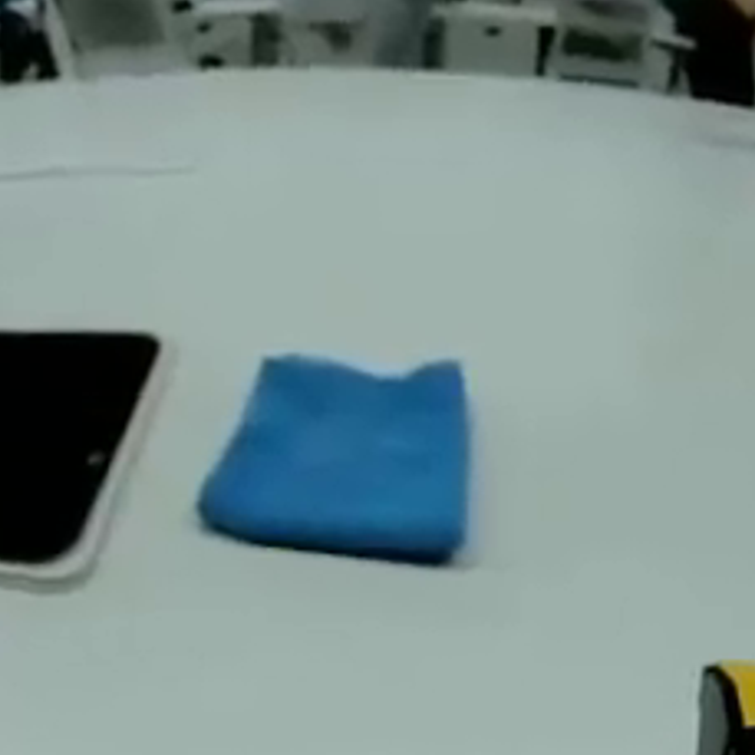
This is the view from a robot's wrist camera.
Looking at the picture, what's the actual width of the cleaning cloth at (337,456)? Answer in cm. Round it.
approx. 9 centimeters
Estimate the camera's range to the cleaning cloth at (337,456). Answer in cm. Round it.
approx. 27 centimeters
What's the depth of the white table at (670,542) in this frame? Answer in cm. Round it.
approx. 23 centimeters
